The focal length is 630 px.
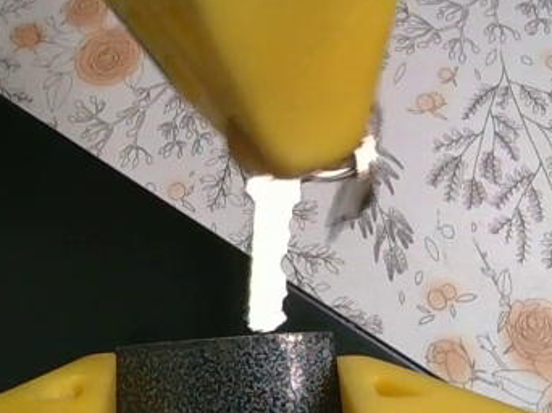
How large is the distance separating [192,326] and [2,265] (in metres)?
0.04

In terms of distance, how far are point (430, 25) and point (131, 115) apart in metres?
0.17

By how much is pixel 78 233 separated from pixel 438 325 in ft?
0.66

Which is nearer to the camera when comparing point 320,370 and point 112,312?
point 320,370

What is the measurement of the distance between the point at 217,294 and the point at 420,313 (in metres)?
0.19

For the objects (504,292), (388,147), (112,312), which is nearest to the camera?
(112,312)

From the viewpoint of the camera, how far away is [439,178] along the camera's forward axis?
305 millimetres

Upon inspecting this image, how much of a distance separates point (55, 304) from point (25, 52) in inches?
11.35

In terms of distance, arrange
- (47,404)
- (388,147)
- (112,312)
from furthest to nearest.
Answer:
(388,147)
(112,312)
(47,404)

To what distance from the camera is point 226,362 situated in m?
0.09

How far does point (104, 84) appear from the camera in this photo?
339 mm

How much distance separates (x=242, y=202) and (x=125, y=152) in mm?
69

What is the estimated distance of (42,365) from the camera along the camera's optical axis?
104 millimetres

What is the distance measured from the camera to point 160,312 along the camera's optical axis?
4.23 inches

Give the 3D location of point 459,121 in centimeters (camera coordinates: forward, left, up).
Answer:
(31.7, -9.0, 4.2)

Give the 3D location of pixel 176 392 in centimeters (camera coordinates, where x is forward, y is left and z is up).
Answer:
(8.5, 1.3, -2.5)

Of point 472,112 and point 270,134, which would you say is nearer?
point 270,134

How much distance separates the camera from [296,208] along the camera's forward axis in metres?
0.30

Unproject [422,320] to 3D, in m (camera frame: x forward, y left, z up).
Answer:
(0.280, -0.062, -0.048)

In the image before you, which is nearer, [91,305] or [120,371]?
[120,371]

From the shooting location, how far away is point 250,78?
0.09 metres

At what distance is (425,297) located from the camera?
0.931 ft

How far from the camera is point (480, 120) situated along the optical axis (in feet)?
1.04
